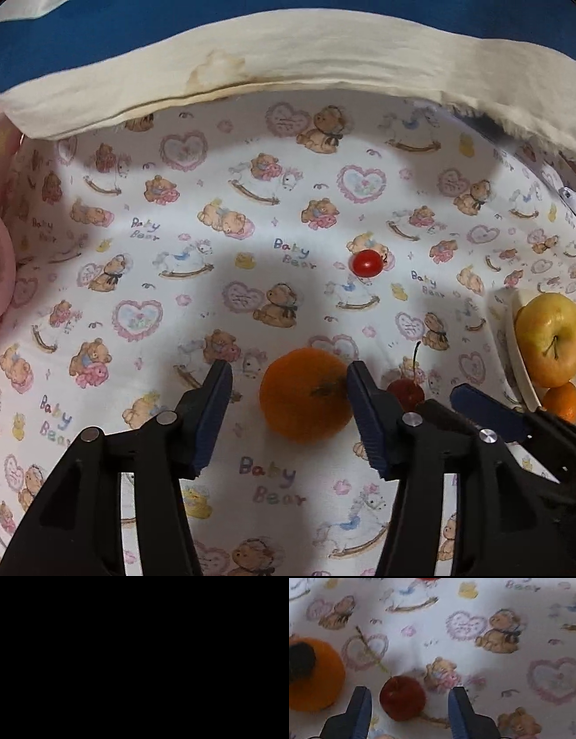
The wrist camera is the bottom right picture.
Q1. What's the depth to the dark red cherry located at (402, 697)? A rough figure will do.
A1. 14cm.

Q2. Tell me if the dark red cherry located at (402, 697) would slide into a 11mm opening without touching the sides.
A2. Nope.

